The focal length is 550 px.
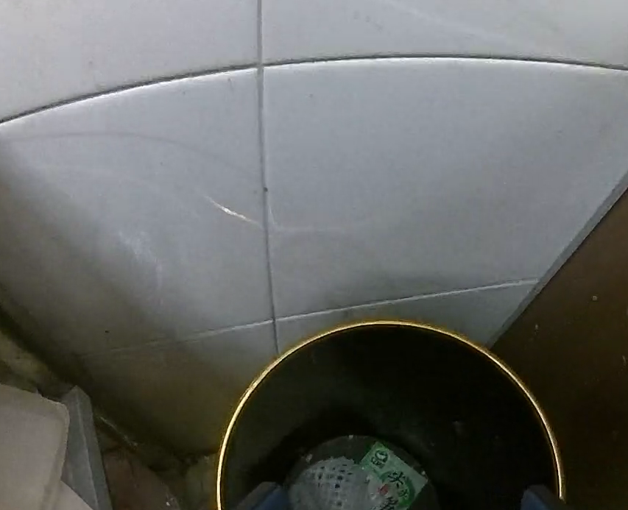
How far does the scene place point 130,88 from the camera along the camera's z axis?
0.699ft

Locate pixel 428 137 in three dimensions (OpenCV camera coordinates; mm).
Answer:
(56, -61, 272)

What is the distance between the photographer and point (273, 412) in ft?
1.25

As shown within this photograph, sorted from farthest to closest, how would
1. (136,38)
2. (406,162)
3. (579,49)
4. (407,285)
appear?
(407,285) → (406,162) → (579,49) → (136,38)

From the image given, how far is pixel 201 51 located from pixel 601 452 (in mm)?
390

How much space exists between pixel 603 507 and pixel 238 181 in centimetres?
36.9

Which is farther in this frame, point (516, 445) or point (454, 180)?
point (516, 445)

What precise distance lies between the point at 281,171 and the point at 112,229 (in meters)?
0.10

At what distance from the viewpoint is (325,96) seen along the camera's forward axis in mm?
239

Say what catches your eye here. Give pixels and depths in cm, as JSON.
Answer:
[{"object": "dark bin", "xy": [254, 416], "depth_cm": 35.6}]

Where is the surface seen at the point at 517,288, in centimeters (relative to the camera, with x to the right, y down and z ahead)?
(17.1, 2.6, 44.3)

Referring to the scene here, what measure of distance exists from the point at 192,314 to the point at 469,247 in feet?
0.66

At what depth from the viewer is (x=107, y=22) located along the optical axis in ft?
0.60

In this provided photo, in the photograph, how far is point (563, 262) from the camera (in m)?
0.41

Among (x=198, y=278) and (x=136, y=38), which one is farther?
(x=198, y=278)

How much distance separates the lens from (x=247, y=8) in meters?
0.19

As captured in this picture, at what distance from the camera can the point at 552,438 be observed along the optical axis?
32.3cm

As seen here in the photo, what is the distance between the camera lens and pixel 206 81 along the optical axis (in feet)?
0.72
